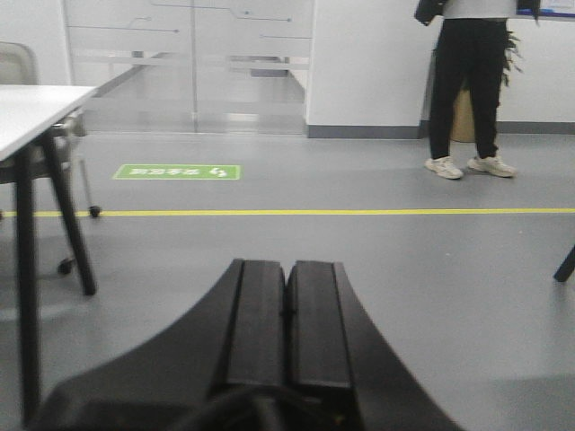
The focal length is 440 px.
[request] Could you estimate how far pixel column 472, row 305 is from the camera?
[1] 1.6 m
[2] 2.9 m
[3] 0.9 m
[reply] [1] 1.6 m
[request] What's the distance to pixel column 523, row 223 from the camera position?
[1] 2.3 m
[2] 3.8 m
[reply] [1] 2.3 m
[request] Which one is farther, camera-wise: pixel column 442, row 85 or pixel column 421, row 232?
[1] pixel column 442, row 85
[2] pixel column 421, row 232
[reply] [1] pixel column 442, row 85
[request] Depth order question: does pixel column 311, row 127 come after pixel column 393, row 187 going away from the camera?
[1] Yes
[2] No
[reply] [1] Yes
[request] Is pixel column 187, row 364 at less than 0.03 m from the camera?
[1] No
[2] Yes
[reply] [1] No
